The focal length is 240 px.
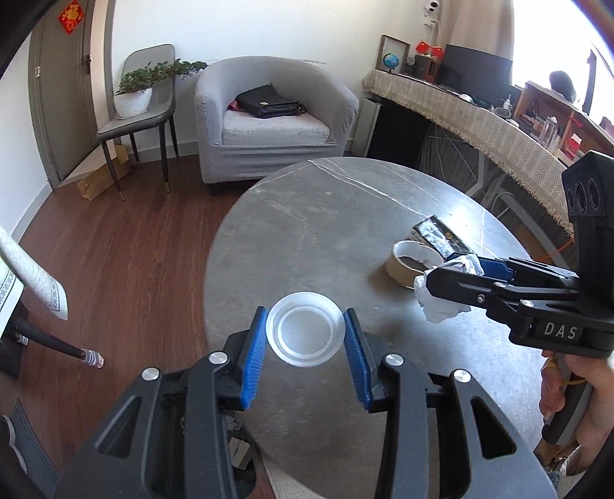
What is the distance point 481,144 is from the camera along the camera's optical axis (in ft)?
2.251

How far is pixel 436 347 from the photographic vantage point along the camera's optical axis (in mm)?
159

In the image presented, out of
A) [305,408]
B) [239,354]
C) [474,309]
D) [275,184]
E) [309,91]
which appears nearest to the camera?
[239,354]

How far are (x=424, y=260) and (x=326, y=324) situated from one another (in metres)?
0.149

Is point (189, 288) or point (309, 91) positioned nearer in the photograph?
point (189, 288)

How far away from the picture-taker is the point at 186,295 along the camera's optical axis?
718 millimetres

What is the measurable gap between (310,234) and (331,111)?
3.107 ft

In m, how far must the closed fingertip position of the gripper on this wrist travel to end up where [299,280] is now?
0.061

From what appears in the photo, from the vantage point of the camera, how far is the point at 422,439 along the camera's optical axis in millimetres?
40

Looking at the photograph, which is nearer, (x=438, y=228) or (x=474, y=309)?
(x=474, y=309)

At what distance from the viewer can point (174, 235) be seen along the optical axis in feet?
2.922

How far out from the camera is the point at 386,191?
1.021ft

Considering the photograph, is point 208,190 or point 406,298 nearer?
point 406,298

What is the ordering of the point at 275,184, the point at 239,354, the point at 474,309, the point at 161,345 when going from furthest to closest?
1. the point at 161,345
2. the point at 275,184
3. the point at 474,309
4. the point at 239,354

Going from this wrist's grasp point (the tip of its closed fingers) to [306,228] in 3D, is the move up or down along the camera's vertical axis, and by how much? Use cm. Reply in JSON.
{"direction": "up", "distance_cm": 6.1}

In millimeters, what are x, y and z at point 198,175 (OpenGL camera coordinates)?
(-620, 460, -1217)

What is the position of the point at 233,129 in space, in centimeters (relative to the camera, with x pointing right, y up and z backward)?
(-29.0, 50.7, -83.1)

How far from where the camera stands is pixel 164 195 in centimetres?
106.4

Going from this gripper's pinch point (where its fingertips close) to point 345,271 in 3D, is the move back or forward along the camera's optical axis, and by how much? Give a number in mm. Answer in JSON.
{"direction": "forward", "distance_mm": 72}

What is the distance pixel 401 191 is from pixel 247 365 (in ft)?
1.055

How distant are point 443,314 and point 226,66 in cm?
138.1

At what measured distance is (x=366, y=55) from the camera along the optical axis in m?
1.137

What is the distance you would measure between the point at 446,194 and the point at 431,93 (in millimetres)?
950

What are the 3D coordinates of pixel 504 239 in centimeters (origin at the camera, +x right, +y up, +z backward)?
(33.8, 2.6, -29.2)

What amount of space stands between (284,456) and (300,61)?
1554mm

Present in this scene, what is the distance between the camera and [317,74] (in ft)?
3.162

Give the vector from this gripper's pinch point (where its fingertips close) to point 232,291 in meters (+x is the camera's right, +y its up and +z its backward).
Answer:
(-0.055, 0.006, -0.043)
